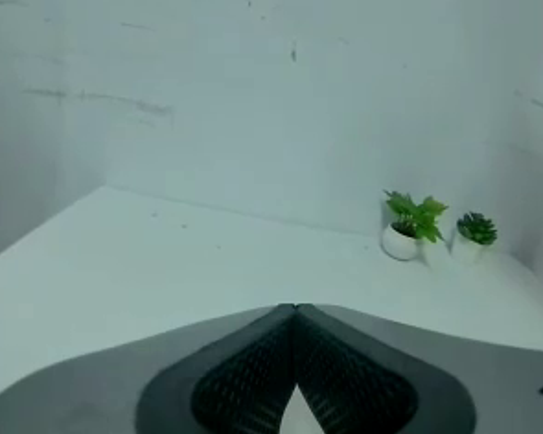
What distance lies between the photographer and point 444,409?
0.168ft

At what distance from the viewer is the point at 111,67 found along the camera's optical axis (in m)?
0.332

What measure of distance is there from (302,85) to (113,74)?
0.274 meters

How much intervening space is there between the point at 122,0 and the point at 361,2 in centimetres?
33.8

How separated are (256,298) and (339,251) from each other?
6.22 inches

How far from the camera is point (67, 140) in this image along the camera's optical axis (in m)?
0.377

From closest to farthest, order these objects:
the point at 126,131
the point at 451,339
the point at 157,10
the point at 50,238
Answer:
the point at 451,339 < the point at 50,238 < the point at 157,10 < the point at 126,131

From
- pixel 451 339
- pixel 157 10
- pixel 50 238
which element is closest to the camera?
pixel 451 339

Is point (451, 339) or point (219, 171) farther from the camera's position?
point (219, 171)

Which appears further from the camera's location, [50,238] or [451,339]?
[50,238]

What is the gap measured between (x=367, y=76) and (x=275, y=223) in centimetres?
25.3

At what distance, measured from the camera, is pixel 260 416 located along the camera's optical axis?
0.295ft

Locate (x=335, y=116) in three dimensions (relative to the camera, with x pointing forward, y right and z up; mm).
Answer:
(363, 90, 139)

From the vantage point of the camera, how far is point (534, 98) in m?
0.336

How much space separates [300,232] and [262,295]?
0.493 ft

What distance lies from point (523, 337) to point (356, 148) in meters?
0.337

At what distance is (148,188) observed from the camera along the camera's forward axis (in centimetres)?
40.9

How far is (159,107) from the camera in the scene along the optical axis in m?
0.358

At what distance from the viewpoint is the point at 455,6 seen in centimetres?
28.6

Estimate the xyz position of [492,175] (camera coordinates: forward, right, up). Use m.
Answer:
(0.395, 0.380, 0.059)

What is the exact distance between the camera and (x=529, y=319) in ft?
0.952

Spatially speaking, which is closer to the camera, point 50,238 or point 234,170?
point 50,238

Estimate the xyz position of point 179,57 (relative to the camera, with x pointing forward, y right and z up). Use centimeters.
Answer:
(33.0, -12.9, 21.3)
